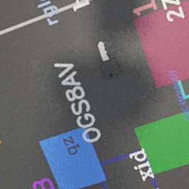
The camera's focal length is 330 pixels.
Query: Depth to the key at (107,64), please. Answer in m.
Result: 0.342 meters.
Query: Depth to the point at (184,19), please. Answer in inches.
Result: 12.7 inches.
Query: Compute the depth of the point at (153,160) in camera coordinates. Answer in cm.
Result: 36.3 centimeters.
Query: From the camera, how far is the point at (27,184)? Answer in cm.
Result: 39.2 centimeters.
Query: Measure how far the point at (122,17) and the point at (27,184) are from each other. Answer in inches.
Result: 8.7 inches.
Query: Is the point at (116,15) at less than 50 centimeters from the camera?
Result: Yes.
